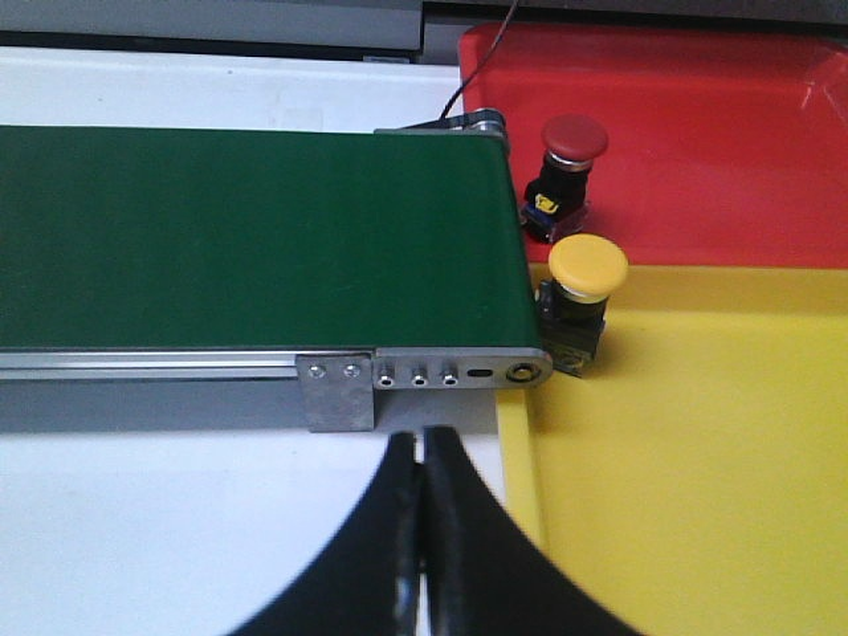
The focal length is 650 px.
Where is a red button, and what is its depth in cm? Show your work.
Location: (575, 138)
Edge pixels: (542, 137), (607, 137)
Apparent size = 607 − 542 = 65 px
Physical size ≈ 3.7 cm
Distance from the camera = focal length × physical size ÷ apparent size = 650 × 3.7 ÷ 65 = 37.0 cm
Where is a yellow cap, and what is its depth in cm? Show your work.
Location: (587, 264)
Edge pixels: (561, 238), (613, 290)
Apparent size = √((613 − 561)² + (290 − 238)²) = 74 px
Physical size ≈ 3.6 cm
Distance from the camera = focal length × physical size ÷ apparent size = 650 × 3.6 ÷ 74 = 31.6 cm
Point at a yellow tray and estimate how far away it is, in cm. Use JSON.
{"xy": [679, 476], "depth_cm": 32.8}
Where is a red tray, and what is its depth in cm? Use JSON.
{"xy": [722, 171], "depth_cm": 48.2}
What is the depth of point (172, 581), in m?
0.288
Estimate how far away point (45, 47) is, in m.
0.537
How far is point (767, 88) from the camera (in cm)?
54.8
